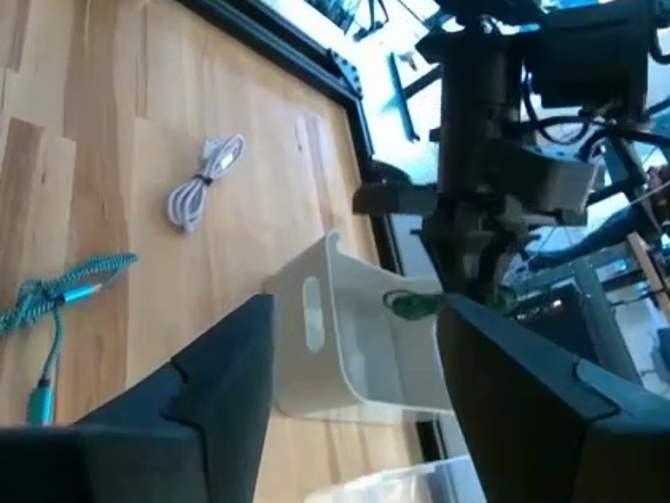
Q1. In 3D, how far are the fingertips from the grey bin @ <330, 335>? Report lengths in millimeters. Answer in JSON.
A1. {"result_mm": 265}

